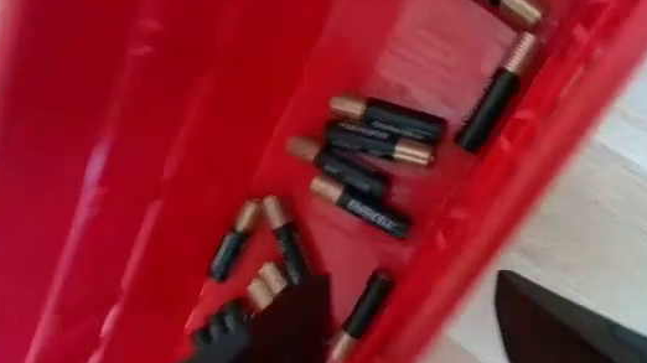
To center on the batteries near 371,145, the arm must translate left.
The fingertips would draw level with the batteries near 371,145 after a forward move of 6.0 cm.
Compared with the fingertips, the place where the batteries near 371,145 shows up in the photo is higher.
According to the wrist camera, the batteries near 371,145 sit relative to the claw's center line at 2.8 cm up.
